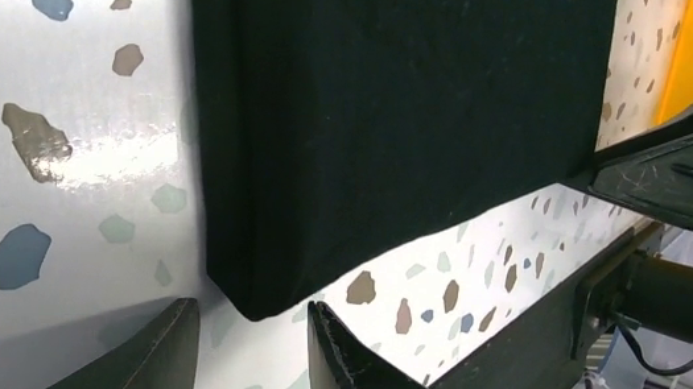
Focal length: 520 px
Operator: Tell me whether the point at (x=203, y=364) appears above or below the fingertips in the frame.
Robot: below
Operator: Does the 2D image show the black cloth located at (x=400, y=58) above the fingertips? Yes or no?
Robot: yes
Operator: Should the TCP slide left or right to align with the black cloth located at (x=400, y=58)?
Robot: right
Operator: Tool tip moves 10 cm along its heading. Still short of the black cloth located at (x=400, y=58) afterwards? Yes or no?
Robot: no
